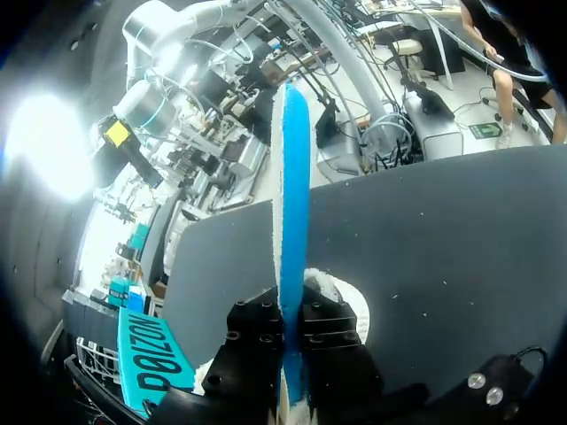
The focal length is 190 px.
deeper object, the surface at column 204, row 289 vs the insole at pixel column 291, row 221: the surface at column 204, row 289
spatial distance the surface at column 411, row 312 to the insole at pixel column 291, row 221: 13.2 cm
the surface at column 411, row 312 distance from viewpoint: 11.4 cm
the surface at column 357, row 226 depth (from camera): 18.8 cm
depth to the surface at column 227, row 68: 261.1 cm
the surface at column 439, row 282 observed depth: 10.8 cm
the surface at column 384, row 289 distance from lens: 14.0 cm
